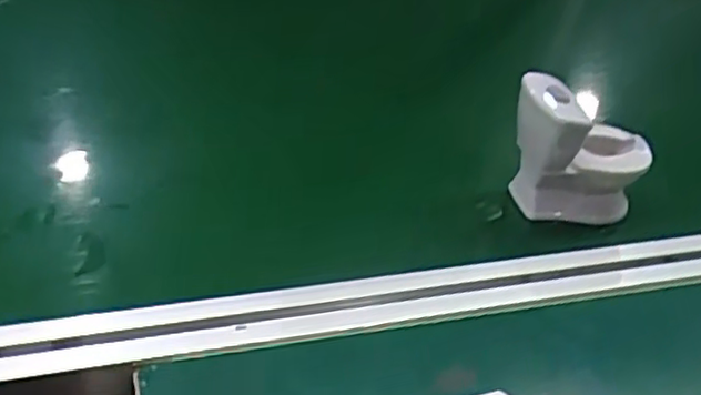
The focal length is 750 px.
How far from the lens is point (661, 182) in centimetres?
168.7

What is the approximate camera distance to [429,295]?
46.9cm

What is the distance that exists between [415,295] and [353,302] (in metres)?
0.041

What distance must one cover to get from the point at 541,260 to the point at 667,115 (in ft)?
4.067

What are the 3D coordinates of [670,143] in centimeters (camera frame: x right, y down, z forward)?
(69.9, -11.7, 163.6)

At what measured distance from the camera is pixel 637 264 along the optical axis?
1.702 feet

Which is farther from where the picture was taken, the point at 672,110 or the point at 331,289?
the point at 672,110

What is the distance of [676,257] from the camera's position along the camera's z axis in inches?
20.65

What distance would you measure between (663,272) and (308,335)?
254 millimetres

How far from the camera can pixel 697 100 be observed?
1.560m

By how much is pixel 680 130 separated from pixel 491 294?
130.8 centimetres

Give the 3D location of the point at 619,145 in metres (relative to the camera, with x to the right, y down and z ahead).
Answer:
(0.199, -0.038, 0.553)

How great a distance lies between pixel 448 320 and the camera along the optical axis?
457 mm

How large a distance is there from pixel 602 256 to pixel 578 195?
5.4 centimetres

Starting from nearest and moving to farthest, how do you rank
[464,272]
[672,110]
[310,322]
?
1. [310,322]
2. [464,272]
3. [672,110]

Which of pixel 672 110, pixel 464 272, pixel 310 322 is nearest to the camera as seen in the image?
pixel 310 322

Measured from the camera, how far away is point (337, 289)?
46.5cm

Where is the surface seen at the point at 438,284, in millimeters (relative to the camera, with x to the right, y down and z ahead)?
(56, 56, 478)

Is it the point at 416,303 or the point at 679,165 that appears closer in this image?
the point at 416,303

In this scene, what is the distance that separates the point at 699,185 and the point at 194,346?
1498 mm

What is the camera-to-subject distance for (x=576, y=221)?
1.839 ft

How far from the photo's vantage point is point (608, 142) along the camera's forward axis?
0.548 m
